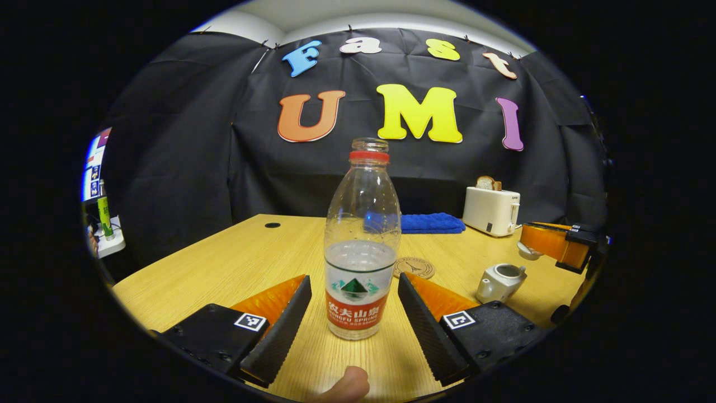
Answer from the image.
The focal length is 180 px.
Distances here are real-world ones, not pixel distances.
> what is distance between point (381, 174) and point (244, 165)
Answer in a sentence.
The actual distance between point (381, 174) and point (244, 165) is close to 744 mm.
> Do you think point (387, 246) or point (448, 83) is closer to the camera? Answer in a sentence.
Out of point (387, 246) and point (448, 83), closest to the camera is point (387, 246).
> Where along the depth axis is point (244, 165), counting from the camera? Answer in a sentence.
The distance from the camera to point (244, 165) is 640 mm.
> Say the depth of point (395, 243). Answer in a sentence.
Looking through the camera, point (395, 243) is about 118 mm away.
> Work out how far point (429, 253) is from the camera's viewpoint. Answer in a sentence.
The camera sees point (429, 253) at a depth of 353 mm.
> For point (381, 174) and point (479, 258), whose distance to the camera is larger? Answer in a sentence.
Of point (381, 174) and point (479, 258), the one sitting further away is point (479, 258).
